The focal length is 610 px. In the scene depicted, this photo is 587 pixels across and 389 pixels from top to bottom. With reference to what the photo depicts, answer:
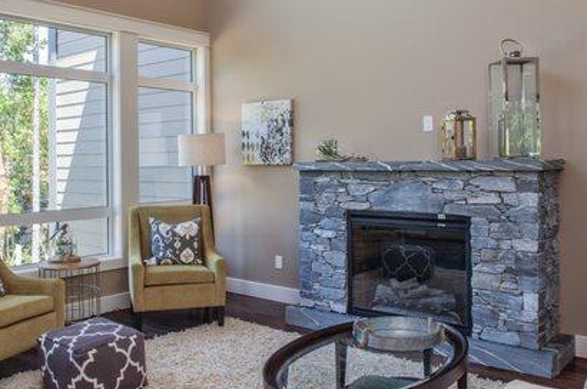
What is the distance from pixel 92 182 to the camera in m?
5.33

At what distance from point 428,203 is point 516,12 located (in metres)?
1.41

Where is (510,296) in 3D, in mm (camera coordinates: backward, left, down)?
(-3930, -1376, 655)

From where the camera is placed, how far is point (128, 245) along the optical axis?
535cm

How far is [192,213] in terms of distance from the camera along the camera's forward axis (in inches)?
208

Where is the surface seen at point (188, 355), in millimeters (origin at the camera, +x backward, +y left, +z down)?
(-3971, 705, 1079)

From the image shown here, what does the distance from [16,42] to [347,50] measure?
2684 mm

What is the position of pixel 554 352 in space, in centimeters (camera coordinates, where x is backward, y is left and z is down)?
(-374, -158, 96)

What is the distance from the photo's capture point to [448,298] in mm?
4367

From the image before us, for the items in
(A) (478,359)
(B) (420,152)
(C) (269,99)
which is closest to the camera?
(A) (478,359)

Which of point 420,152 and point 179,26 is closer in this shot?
point 420,152

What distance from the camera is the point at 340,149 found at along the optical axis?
205 inches

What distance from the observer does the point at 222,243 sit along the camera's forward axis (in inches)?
242

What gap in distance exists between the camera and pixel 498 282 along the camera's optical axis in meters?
3.99

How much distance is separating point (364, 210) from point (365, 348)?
2008 mm

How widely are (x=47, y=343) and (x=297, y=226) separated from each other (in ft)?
9.01

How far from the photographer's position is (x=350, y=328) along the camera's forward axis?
3.06 metres

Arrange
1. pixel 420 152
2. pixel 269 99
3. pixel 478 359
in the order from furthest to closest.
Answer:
pixel 269 99 → pixel 420 152 → pixel 478 359

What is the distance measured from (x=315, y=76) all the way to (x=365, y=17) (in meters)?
0.65

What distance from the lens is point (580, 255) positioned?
408 cm

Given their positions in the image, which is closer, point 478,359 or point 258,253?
point 478,359

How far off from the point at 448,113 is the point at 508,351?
1705 millimetres

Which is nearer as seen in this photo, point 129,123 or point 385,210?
point 385,210
